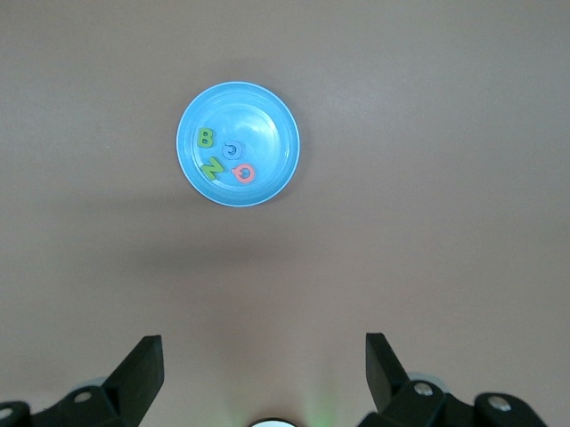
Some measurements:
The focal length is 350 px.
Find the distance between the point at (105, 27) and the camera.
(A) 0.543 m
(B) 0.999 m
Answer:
A
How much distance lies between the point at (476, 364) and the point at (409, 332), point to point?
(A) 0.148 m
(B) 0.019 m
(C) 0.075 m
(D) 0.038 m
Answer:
A
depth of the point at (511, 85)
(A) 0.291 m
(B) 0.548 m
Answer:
B
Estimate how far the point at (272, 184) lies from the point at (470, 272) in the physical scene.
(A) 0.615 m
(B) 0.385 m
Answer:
B
